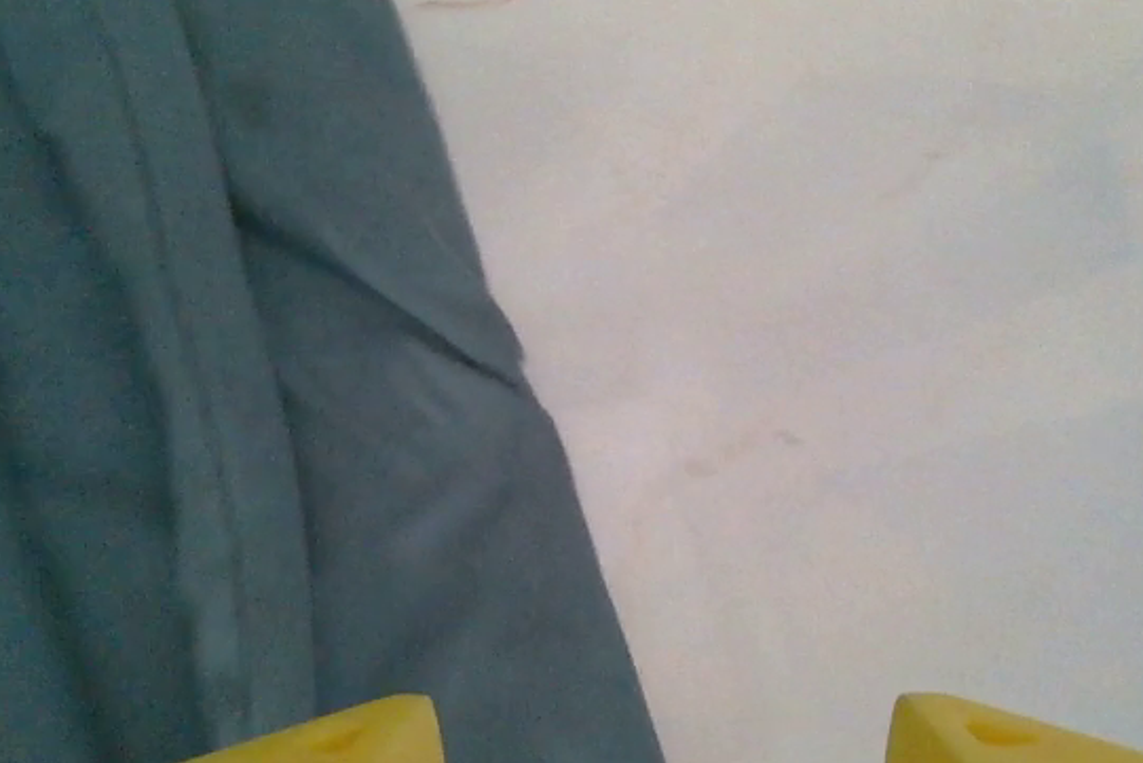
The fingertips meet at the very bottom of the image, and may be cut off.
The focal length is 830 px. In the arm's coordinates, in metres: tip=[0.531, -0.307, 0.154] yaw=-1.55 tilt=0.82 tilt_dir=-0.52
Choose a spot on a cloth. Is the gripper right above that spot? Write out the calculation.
Cloth: pixel (277, 493)
Spot straight below the gripper: (403, 674)
Gap right in the image ≈ -0.035 m
Gap up in the image ≈ 0.047 m
Image right, in the arm's axes = (cos(yaw), sin(yaw)) = (cos(-1.55), sin(-1.55)) = (0.021, -1.000)
Image up, in the arm's axes = (-sin(yaw), cos(yaw)) = (1.000, 0.021)
Move = gap right × image right + gap up × image up = -0.035 × (0.021, -1.000) + 0.047 × (1.000, 0.021) = (0.046, 0.036) m
New position = tip + move = (0.531, -0.307) + (0.046, 0.036) = (0.577, -0.271) m
Distance to move = √(0.046² + 0.036²) = 0.058 m
Lined up (within 0.02 m)? 0.058 ≥ 0.02, so no
